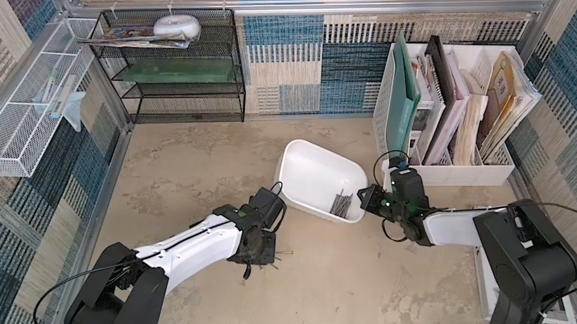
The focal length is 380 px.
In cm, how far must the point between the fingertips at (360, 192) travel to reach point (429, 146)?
20.8
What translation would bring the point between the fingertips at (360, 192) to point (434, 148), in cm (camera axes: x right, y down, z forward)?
17.5, -11.6, -4.9
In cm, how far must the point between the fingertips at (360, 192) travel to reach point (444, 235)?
33.5
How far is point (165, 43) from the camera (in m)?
0.814
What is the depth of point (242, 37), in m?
1.047
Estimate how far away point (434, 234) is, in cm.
71.2
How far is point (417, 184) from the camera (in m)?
0.783
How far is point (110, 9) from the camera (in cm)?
92.6
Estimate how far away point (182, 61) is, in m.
1.100
